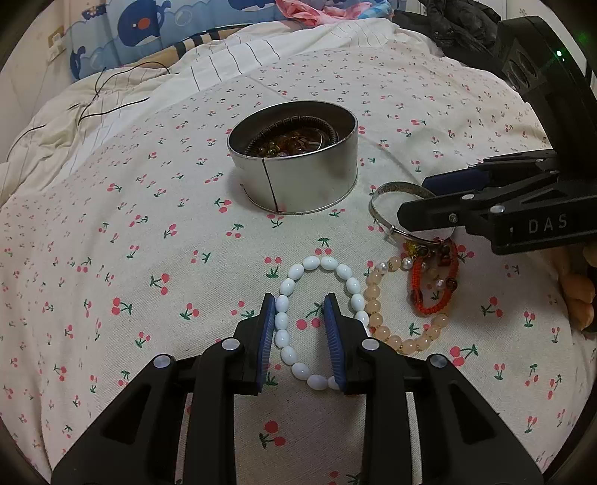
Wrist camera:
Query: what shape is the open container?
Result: it's round, like a short cylinder.
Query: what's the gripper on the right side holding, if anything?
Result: it's got a silvery metal ring, with a red beaded band hanging by it.
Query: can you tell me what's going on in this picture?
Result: two black grippers are working over a cherry-print cloth with a metal tin and some beaded bracelets on it, and one of them has a metal ring in its jaws.
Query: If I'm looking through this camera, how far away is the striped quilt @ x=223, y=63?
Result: 16.6 inches.
